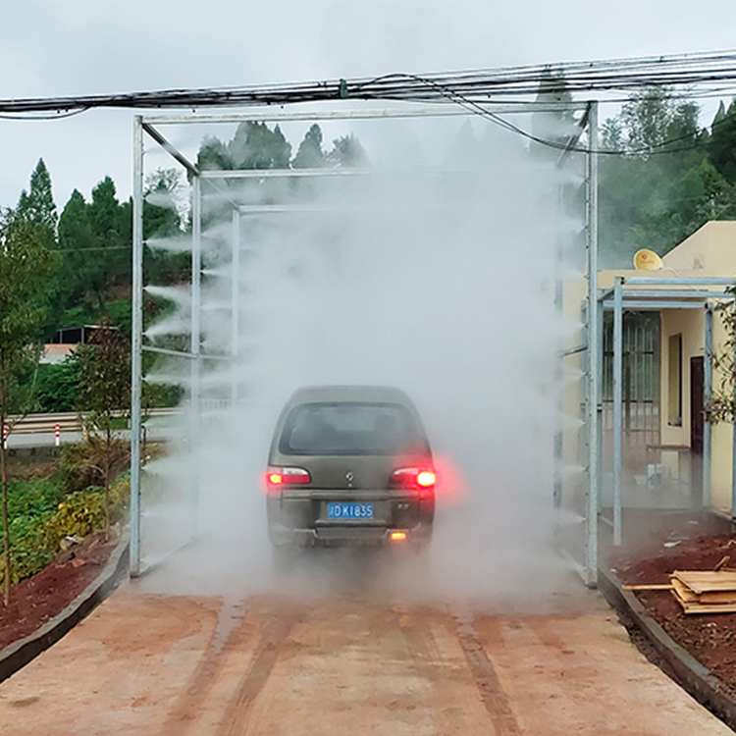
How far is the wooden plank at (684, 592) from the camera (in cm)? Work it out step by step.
Edges: (671, 579), (698, 602)
Actual size ≈ 27.1 cm
Apparent size = √((698 - 671)² + (602 - 579)²) = 35 px
Focal length ≈ 930 px
Distance from the camera = focal length × actual size / apparent size = 930 × 27.1 / 35 = 720.1 cm
